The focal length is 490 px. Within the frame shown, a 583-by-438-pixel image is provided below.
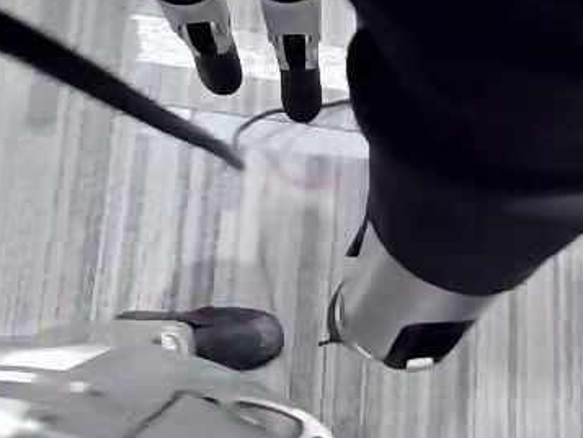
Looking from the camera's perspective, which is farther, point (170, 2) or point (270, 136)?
point (270, 136)

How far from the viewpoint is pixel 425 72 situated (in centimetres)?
6.1

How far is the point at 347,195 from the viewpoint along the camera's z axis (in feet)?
1.946

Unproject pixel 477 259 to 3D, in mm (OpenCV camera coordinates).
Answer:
(34, 7, 87)

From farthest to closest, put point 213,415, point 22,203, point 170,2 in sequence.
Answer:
1. point 22,203
2. point 213,415
3. point 170,2

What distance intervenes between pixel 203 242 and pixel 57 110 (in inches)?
8.16

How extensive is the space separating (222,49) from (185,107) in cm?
40.3

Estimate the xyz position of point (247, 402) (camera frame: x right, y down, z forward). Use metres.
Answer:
(-0.018, 0.079, 0.225)

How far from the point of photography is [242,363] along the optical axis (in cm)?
56.2

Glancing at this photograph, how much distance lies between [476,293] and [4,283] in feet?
1.805

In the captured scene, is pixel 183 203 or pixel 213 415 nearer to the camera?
pixel 213 415

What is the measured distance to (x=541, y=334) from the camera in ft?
2.029

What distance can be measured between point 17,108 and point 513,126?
0.593m

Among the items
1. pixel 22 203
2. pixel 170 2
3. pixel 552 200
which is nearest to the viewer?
pixel 552 200

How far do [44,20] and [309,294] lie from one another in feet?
1.358

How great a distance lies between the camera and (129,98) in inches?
6.92

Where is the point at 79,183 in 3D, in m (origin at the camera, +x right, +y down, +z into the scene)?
(-0.221, -0.039, 0.558)

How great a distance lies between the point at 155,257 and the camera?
0.564 metres

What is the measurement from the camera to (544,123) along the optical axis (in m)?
0.056

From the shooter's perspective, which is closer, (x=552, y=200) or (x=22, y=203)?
(x=552, y=200)

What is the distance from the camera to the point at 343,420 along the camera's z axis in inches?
22.85

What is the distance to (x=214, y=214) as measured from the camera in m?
0.573

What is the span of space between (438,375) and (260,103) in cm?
39.1
